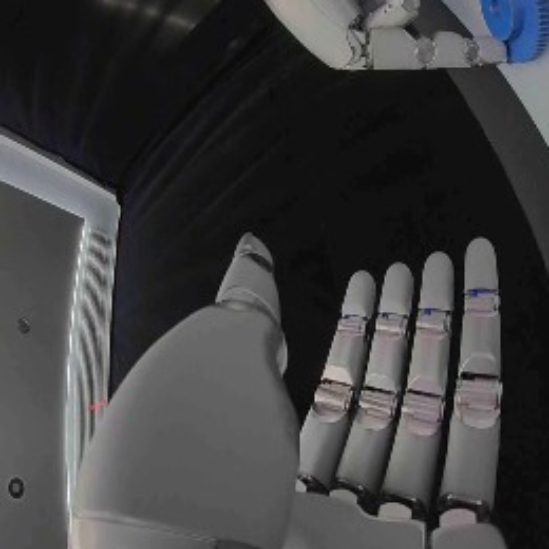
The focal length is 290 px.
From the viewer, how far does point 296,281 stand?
0.713m

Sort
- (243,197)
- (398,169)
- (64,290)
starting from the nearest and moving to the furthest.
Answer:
(398,169), (243,197), (64,290)

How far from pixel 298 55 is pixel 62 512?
1959mm

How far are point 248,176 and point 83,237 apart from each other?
1.309 m

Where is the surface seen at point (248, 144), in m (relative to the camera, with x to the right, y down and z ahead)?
(-0.092, -0.372, 0.997)

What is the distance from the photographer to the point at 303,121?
844mm

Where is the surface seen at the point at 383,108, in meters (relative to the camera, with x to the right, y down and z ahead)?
(0.272, -0.344, 0.670)

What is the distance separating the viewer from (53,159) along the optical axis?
1.563 m

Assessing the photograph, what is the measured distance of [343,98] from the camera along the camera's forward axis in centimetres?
76.4

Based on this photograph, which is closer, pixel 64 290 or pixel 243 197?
pixel 243 197

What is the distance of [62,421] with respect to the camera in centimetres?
118.4

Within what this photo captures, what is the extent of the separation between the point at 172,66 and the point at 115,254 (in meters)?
0.980

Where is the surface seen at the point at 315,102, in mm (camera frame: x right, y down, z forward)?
(124, -423, 831)

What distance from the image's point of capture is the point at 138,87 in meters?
1.345

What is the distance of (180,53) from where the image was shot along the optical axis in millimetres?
1242

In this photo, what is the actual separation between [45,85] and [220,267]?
1406mm

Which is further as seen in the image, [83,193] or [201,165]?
[83,193]

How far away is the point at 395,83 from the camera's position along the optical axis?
26.10 inches

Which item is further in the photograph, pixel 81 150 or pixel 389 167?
pixel 81 150

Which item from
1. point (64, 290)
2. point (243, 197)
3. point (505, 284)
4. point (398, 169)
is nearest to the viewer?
point (505, 284)

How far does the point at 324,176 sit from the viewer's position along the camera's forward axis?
739mm

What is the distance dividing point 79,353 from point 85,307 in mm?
228

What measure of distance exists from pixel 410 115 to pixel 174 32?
112.5 cm
